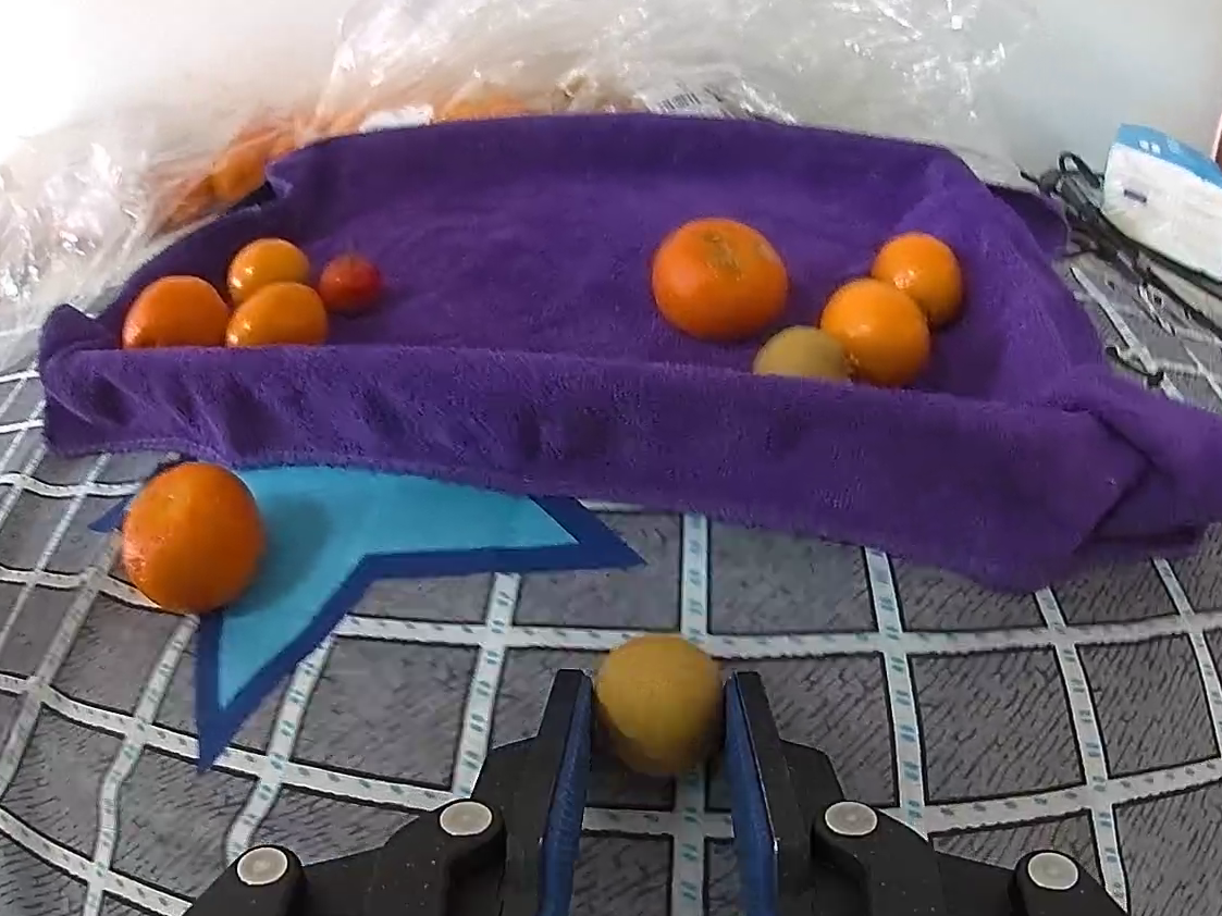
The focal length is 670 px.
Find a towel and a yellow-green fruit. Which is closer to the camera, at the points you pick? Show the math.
Towel: at (514, 357), depth ~ 14.5 cm
Yellow-green fruit: at (658, 685), depth ~ 10.9 cm
Compare the depths: 10.9 < 14.5
Closer to the camera: yellow-green fruit
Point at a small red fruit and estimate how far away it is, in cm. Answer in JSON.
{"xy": [350, 283], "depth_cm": 21.1}
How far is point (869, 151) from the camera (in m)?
0.26
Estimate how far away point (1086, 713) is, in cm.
12.0
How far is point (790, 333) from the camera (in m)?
0.17
